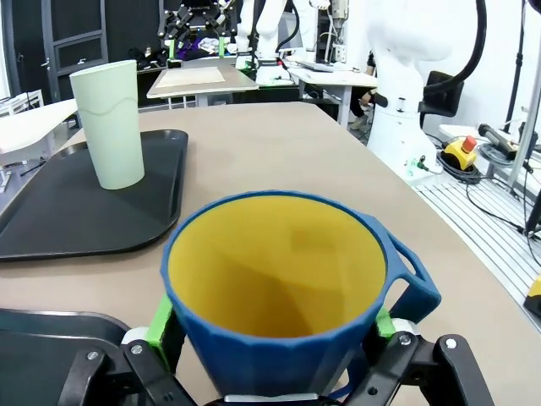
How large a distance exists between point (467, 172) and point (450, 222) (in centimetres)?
29.5

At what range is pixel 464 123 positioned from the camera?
90.78 inches

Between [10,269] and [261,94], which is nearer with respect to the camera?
[10,269]

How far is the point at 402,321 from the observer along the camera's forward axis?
100mm

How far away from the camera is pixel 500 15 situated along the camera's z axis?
1.565 m

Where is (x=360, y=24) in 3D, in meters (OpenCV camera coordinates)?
(1.283, -2.597, 3.672)

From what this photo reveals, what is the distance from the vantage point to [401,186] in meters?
0.386

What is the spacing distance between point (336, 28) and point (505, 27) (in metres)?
2.922

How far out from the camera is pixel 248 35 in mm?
2001

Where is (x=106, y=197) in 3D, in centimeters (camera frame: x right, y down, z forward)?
(-20.4, -1.3, 34.6)

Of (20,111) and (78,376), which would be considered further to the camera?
(20,111)

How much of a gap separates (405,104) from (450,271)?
484 millimetres

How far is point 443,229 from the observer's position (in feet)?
1.000

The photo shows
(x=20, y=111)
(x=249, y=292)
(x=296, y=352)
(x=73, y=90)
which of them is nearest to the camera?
(x=296, y=352)

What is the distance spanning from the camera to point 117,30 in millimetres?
3508

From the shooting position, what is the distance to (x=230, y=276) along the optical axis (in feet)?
0.412

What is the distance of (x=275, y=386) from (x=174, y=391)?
0.097ft
